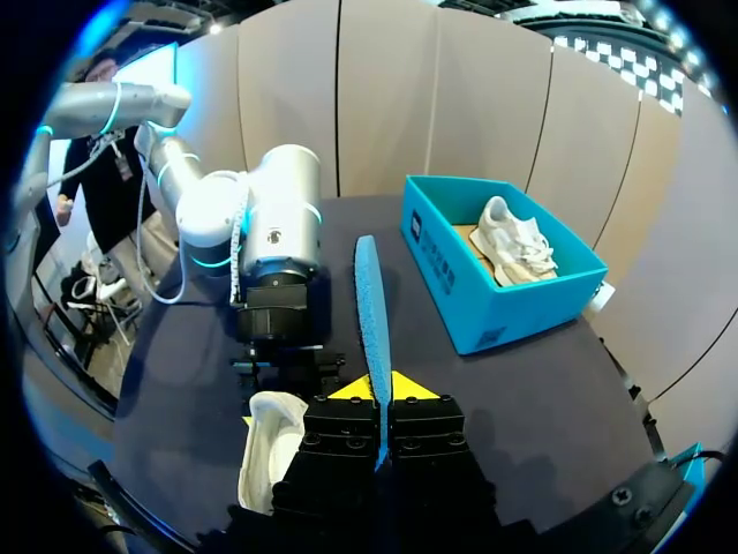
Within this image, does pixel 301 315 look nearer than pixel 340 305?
Yes

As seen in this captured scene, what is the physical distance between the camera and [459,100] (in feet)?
4.016

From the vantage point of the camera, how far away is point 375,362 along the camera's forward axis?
0.098 metres

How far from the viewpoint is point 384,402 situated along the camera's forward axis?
95 mm

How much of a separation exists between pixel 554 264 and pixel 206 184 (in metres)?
0.581

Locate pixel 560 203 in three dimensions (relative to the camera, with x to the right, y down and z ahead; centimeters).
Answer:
(138.4, -63.0, 146.6)

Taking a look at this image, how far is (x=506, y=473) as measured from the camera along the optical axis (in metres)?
0.210

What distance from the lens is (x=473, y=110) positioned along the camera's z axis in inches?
49.24

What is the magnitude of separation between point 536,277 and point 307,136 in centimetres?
144.6

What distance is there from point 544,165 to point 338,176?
1.500 meters

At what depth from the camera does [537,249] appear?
39.5 centimetres

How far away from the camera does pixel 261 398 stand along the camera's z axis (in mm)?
173

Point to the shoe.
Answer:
(271, 443)

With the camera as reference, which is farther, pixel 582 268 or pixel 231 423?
pixel 582 268

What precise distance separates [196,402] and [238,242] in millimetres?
251

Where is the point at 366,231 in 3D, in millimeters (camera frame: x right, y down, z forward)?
(-47, -129, 588)

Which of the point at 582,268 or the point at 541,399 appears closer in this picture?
the point at 541,399

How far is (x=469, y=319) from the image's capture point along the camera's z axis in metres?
0.311

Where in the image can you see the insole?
[371, 300]
